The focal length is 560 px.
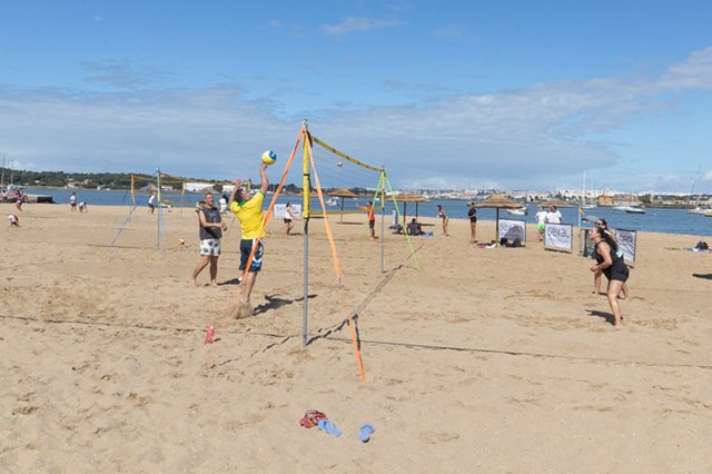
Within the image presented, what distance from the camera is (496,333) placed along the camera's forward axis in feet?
20.0

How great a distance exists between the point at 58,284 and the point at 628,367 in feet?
25.1

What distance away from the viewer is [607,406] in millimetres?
4086

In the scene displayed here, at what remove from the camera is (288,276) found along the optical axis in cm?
995

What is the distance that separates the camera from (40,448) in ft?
10.9

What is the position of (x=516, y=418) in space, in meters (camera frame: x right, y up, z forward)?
(1.11, -1.26, 3.88)

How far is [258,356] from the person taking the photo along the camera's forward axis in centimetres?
508

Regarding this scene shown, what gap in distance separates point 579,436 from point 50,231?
716 inches

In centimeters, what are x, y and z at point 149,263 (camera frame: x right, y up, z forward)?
(-410, -52, 1118)

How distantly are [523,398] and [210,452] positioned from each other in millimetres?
2293

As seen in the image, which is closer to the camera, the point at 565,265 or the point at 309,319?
the point at 309,319

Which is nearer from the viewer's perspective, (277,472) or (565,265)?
(277,472)

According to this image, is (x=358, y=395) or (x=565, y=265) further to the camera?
(x=565, y=265)

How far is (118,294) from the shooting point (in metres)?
7.77

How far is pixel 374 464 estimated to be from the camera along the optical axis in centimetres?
329

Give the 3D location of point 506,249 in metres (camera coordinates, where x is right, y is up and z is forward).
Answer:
(4.32, -0.37, 16.12)

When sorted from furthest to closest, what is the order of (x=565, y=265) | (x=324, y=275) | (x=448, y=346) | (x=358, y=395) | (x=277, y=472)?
(x=565, y=265) → (x=324, y=275) → (x=448, y=346) → (x=358, y=395) → (x=277, y=472)

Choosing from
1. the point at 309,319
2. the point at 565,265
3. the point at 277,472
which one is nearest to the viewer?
the point at 277,472

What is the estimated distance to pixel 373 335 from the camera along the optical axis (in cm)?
590

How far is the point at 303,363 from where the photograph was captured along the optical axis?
16.2 feet

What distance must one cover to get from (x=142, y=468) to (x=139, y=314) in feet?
12.1

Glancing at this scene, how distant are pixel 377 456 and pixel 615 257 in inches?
183

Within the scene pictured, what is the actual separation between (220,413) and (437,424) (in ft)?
4.89
